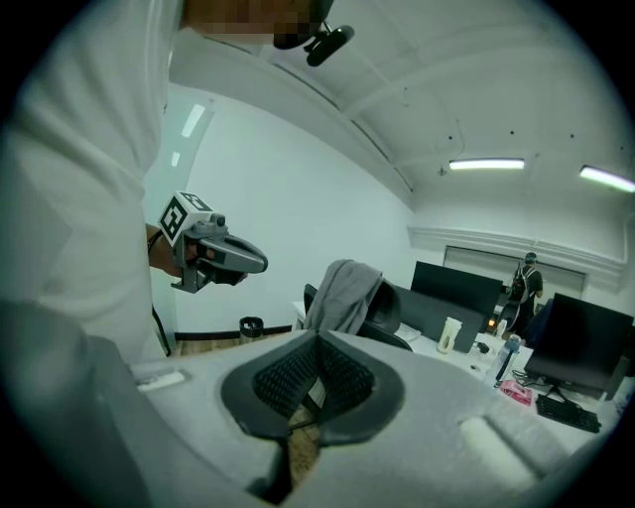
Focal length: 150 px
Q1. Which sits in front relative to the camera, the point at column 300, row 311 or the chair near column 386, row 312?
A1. the chair near column 386, row 312

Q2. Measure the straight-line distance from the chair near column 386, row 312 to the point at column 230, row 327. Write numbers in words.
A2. one hundred eighty-one centimetres

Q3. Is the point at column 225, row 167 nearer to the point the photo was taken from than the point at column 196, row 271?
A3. no

